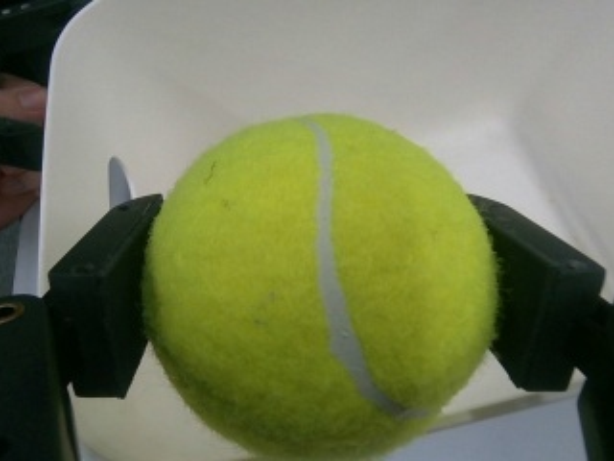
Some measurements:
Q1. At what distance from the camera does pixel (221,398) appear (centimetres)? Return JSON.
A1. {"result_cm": 6.8}

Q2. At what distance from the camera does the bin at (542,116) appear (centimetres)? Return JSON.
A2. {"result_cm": 27.4}

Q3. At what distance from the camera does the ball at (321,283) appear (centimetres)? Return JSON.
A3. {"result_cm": 6.6}

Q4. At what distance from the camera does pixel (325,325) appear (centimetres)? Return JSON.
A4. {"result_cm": 6.6}

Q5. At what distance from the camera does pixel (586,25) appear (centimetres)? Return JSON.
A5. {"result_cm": 23.2}

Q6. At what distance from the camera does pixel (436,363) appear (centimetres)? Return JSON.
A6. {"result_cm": 7.0}

